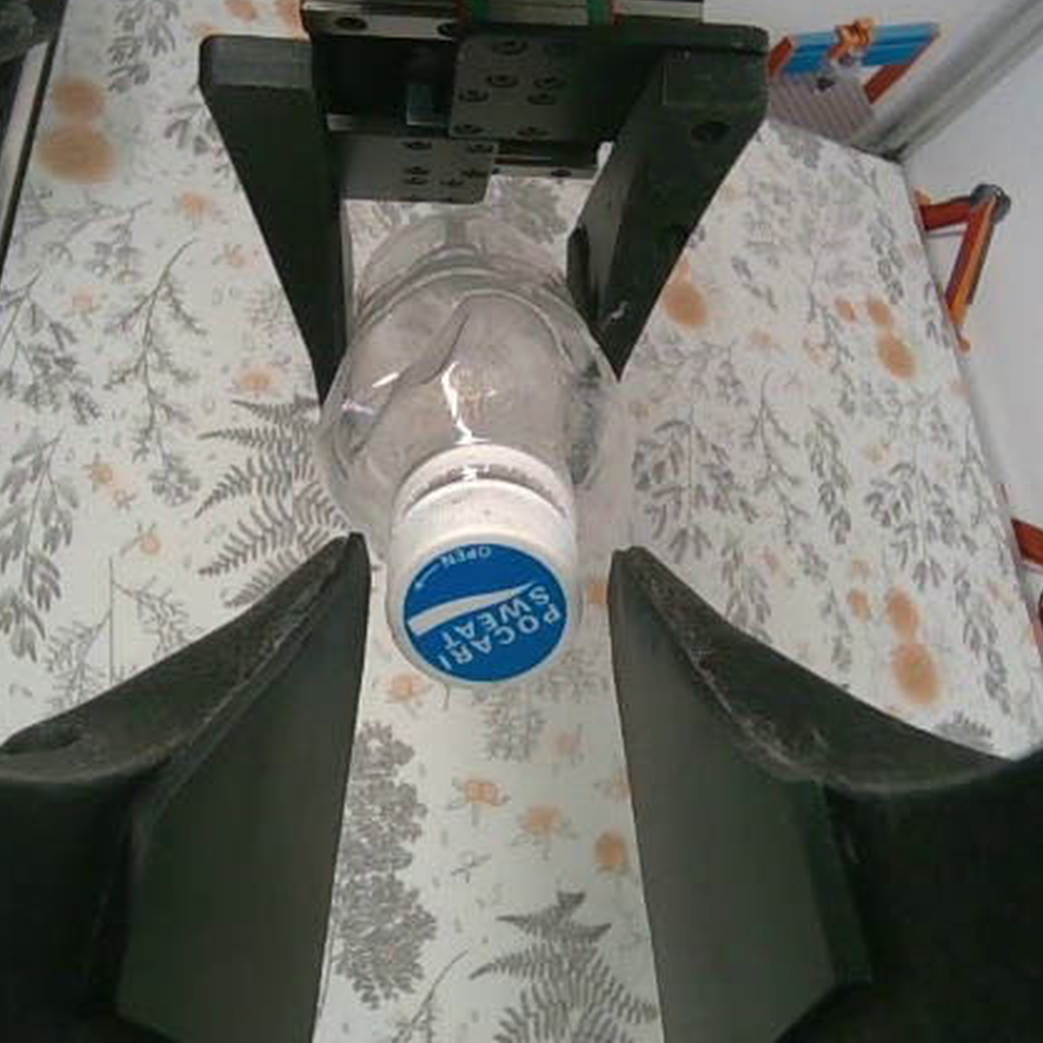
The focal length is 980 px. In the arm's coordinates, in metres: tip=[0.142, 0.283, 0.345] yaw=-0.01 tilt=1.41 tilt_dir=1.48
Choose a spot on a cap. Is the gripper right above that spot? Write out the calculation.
Cap: pixel (482, 557)
Going straight down, the gripper lands at: (484, 566)
Offset right in the image ≈ -0.004 m
Offset up in the image ≈ -0.001 m
Image right, in the arm's axes = (cos(yaw), sin(yaw)) = (cos(-0.01), sin(-0.01)) = (1.000, -0.010)
Image up, in the arm's axes = (-sin(yaw), cos(yaw)) = (0.010, 1.000)
Move = offset right × image right + offset up × image up = -0.004 × (1.000, -0.010) + (-0.001) × (0.010, 1.000) = (-0.004, -0.001) m
Target = tip + move = (0.142, 0.283) + (-0.004, -0.001) = (0.138, 0.282) m
Length of the move = √((-0.004)² + (-0.001)²) = 0.004 m
Lined up (within 0.02 m)? 0.004 < 0.02, so yes
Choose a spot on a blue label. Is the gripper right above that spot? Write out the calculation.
Blue label: pixel (482, 607)
Going straight down, the gripper lands at: (484, 566)
Offset right in the image ≈ -0.001 m
Offset up in the image ≈ -0.007 m
Image right, in the arm's axes = (cos(yaw), sin(yaw)) = (cos(-0.01), sin(-0.01)) = (1.000, -0.010)
Image up, in the arm's axes = (-sin(yaw), cos(yaw)) = (0.010, 1.000)
Move = offset right × image right + offset up × image up = -0.001 × (1.000, -0.010) + (-0.007) × (0.010, 1.000) = (-0.001, -0.007) m
Target = tip + move = (0.142, 0.283) + (-0.001, -0.007) = (0.141, 0.276) m
Length of the move = √((-0.001)² + (-0.007)²) = 0.007 m
Lined up (within 0.02 m)? 0.007 < 0.02, so yes
